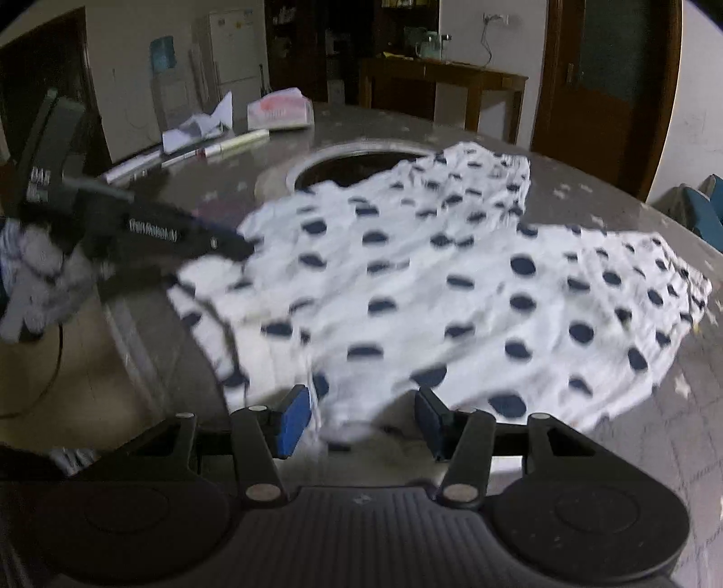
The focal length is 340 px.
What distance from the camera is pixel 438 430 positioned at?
102mm

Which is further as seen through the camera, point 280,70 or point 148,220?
point 280,70

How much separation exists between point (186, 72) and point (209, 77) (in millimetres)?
367

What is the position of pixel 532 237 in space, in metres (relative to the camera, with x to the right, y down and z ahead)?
(0.151, -0.067, 0.264)

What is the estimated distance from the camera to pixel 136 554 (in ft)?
0.102

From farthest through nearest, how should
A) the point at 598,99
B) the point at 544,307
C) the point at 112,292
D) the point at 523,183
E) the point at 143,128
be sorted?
the point at 143,128 > the point at 598,99 > the point at 523,183 > the point at 112,292 > the point at 544,307

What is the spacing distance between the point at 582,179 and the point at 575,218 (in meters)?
0.194

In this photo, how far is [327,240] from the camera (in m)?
0.268

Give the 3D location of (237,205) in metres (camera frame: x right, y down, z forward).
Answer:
(-0.137, -0.119, 0.341)

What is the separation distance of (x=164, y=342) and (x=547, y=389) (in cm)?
24.8

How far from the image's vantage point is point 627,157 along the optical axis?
1.522 m

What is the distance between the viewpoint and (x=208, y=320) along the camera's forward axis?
0.698 feet

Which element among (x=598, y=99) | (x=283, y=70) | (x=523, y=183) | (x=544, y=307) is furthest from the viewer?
(x=283, y=70)

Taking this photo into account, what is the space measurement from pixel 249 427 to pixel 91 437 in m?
0.157

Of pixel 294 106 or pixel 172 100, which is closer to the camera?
pixel 294 106

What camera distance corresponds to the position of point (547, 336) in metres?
0.197

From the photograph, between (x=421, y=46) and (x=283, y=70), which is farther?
(x=283, y=70)

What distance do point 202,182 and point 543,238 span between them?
1.388ft

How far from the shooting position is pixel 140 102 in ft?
7.926

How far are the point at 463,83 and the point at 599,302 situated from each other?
5.140 feet

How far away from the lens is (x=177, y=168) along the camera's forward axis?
1.533 feet

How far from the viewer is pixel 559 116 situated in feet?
5.652

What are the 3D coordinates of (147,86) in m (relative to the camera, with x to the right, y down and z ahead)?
(-2.229, -2.361, 2.357)
